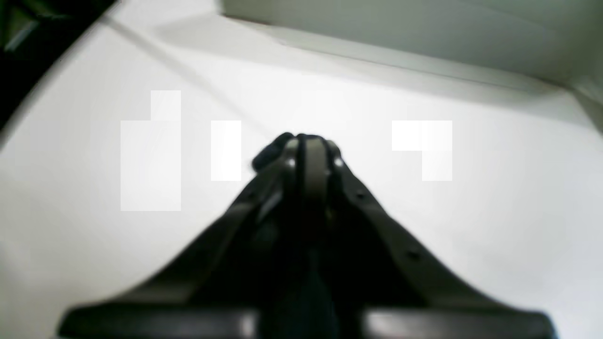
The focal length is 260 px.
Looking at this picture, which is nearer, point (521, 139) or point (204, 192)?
point (204, 192)

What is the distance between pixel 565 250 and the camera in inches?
11.47

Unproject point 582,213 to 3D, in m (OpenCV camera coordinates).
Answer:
(0.360, 0.055, 0.327)

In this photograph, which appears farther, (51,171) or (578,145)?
(578,145)

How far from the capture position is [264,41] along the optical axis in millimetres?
468

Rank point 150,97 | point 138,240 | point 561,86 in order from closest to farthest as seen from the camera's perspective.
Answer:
1. point 138,240
2. point 150,97
3. point 561,86

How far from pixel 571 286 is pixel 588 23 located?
0.46 meters

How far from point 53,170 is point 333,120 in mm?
330

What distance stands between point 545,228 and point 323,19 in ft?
1.53

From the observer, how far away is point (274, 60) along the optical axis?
437mm

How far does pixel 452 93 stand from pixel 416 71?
0.08 m

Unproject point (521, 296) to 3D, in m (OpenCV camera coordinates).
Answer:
(0.216, 0.125, 0.254)

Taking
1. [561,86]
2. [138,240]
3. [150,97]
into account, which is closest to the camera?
[138,240]

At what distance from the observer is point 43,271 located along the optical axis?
21.2 cm

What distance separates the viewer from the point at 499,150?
0.38 meters

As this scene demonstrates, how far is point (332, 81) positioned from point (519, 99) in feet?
1.16

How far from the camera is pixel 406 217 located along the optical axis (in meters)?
0.29

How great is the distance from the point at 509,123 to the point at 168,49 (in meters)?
0.58

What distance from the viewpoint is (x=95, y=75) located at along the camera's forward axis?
36.2 cm

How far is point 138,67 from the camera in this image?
0.38 m

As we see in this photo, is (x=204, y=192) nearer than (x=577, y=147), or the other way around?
(x=204, y=192)

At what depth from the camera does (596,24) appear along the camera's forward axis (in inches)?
16.78

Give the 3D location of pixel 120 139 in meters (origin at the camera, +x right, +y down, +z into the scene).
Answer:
(-0.220, -0.039, 0.301)
